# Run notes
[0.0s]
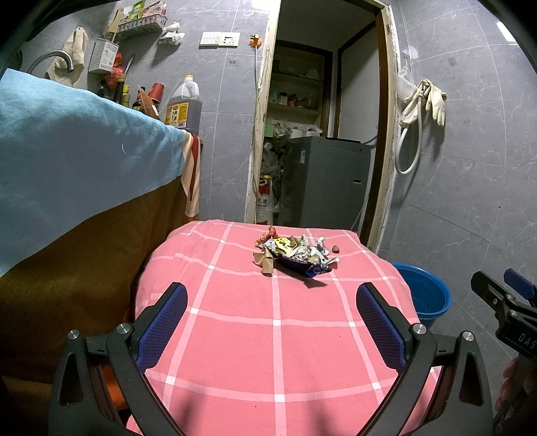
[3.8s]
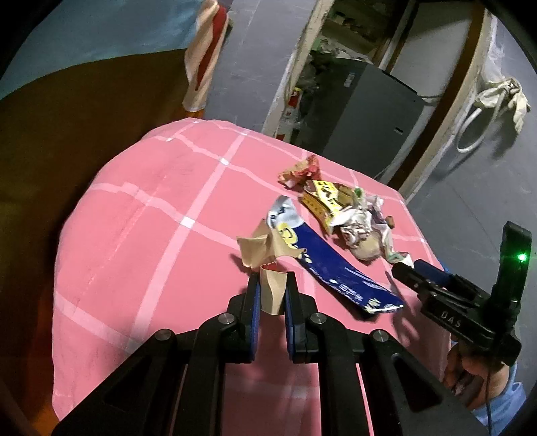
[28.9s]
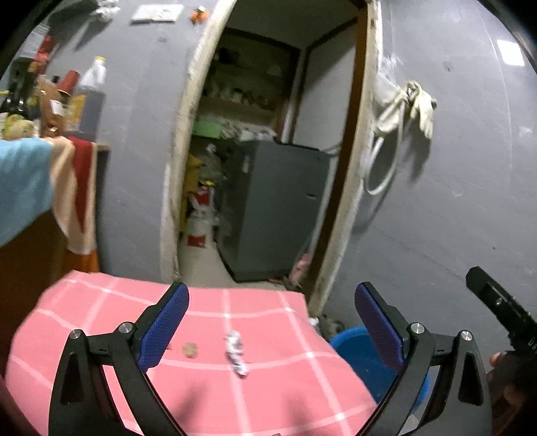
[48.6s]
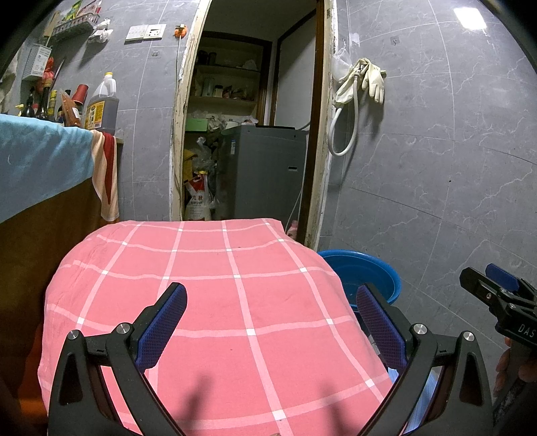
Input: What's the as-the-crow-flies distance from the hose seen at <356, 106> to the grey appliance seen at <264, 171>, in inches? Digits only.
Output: 27.3
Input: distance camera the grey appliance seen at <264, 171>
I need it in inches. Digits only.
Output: 50.3
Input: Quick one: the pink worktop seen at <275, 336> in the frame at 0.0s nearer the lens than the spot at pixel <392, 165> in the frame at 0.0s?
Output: yes
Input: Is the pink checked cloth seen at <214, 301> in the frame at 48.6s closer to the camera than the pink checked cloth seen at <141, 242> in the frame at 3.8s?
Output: no
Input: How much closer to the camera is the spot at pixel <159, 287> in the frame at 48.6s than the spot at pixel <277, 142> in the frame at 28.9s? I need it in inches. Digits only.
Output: 30.2
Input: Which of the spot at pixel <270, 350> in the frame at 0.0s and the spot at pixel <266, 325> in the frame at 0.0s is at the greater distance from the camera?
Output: spot at pixel <266, 325> in the frame at 0.0s
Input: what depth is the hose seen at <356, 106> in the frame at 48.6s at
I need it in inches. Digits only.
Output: 31.0
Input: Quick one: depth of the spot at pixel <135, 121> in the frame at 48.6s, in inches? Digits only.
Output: 23.4
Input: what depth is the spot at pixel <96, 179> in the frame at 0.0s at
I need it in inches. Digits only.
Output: 6.1
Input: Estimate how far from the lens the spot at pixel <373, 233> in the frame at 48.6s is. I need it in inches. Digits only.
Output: 34.7
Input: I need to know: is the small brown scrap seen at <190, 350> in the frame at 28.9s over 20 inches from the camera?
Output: no
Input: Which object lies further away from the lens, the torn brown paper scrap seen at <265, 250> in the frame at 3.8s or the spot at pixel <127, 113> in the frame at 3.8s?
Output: spot at pixel <127, 113> in the frame at 3.8s
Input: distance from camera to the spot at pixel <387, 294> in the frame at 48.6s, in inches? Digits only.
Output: 17.9
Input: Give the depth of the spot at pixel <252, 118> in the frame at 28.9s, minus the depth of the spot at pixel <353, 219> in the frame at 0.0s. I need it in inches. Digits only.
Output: 13.9
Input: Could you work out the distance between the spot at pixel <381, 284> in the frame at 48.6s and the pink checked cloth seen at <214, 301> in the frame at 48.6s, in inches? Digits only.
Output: 19.0
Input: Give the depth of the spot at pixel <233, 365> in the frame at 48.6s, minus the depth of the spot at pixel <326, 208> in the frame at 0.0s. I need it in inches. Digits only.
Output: -46.8
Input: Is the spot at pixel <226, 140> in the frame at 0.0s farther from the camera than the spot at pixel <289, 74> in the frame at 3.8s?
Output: yes
